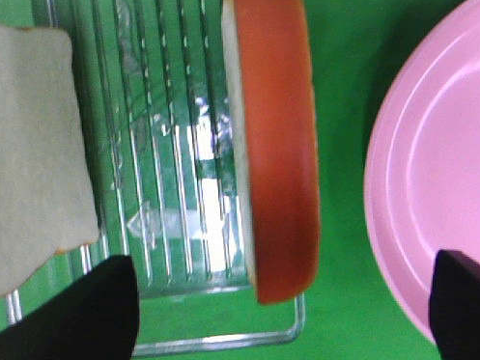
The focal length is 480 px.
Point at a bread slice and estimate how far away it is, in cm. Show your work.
Location: (34, 192)
Endpoints: (36, 29), (36, 268)
Size in pixels = 268 - 29 = 239 px
True size: about 10.4 cm
Distance from the camera = focal length * true size / size in pixels = 480 * 10.4 / 239 = 20.9 cm
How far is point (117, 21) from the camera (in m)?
0.25
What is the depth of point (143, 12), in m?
0.25
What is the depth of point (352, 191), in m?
0.26
